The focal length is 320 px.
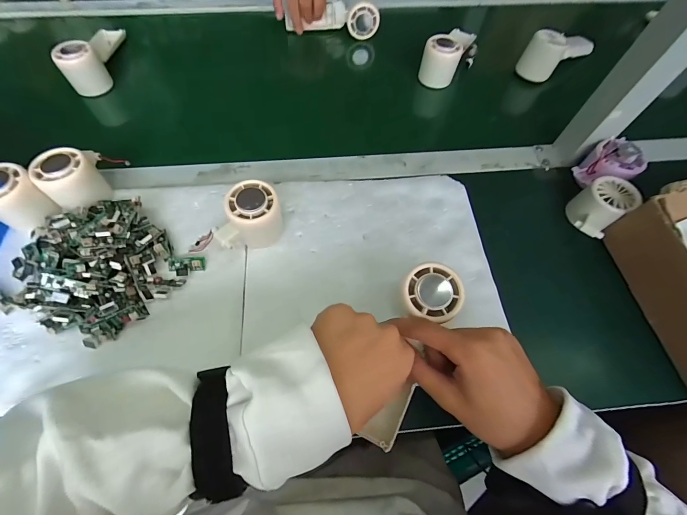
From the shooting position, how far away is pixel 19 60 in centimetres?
67.0

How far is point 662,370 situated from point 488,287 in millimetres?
195

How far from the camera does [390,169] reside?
1.442ft

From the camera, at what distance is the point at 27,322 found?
30.1 cm

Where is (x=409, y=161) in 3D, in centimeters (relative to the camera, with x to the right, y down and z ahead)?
(8.9, -13.1, 43.8)

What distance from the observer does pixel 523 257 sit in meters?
0.490

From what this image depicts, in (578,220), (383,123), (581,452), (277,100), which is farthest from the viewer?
(383,123)

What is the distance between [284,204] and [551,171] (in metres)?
0.358

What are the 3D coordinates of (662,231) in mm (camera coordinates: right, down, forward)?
(316, -26, 326)

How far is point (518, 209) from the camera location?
0.480 m

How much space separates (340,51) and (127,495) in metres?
0.696

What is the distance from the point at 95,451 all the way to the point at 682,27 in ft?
1.799

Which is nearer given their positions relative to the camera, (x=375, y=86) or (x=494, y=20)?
(x=494, y=20)

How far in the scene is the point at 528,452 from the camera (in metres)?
0.223

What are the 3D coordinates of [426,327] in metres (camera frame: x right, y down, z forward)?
(0.068, 0.058, 0.261)

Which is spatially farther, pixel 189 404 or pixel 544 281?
pixel 544 281

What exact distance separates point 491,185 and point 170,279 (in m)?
0.481

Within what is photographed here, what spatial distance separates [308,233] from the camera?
0.369 meters

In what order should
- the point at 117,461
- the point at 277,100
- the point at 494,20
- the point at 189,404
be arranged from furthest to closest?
the point at 277,100
the point at 494,20
the point at 189,404
the point at 117,461

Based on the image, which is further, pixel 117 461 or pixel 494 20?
pixel 494 20

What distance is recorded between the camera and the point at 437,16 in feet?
2.512

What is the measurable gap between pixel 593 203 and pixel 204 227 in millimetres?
449

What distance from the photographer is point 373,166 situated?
0.439 metres
